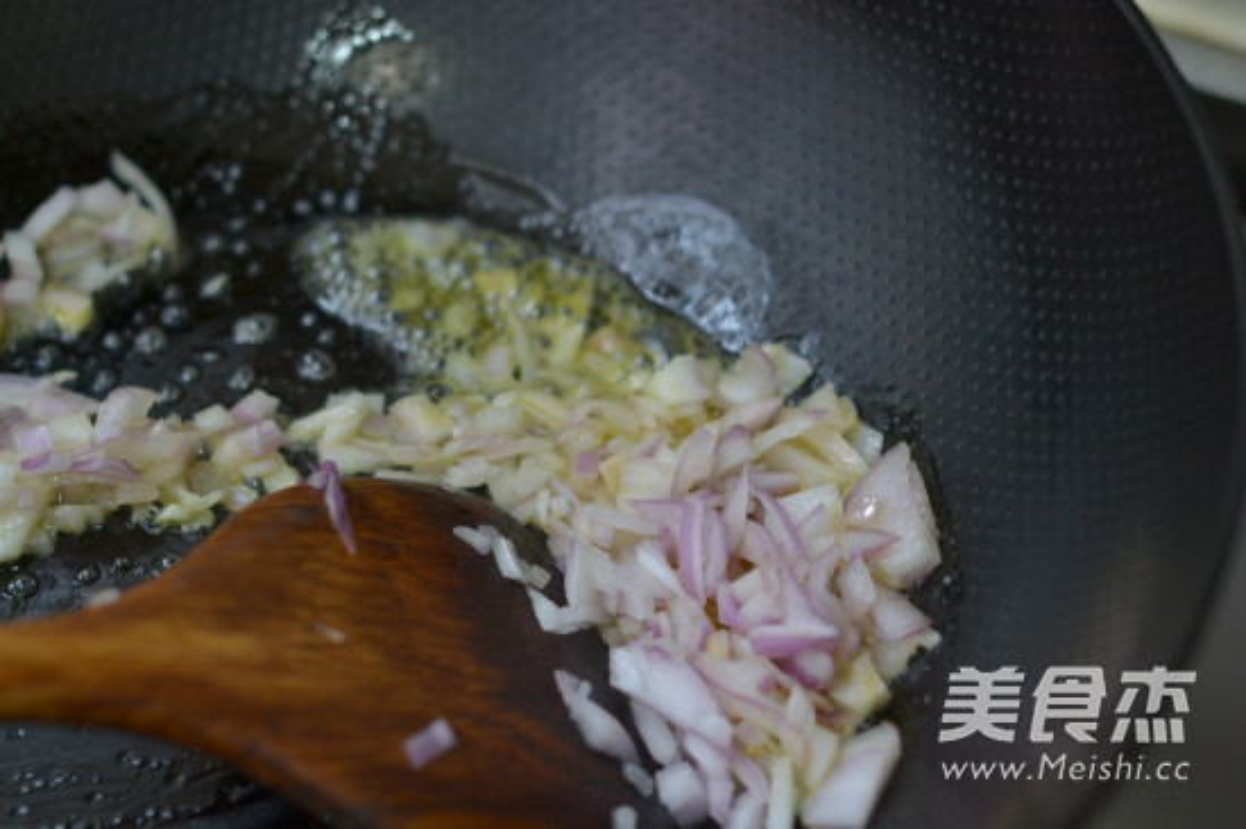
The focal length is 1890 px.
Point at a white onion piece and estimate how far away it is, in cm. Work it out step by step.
Position in the image: (895, 517)
Edges: (884, 454), (911, 583)
Size in the image = sqrt((911 - 884)^2 + (583 - 454)^2) = 132 px
Actual size: about 1.8 cm
Distance = focal length * actual size / size in the image = 1890 * 1.8 / 132 = 25.8 cm
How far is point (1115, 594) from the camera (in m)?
0.23
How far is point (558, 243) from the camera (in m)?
0.31
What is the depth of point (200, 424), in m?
0.28
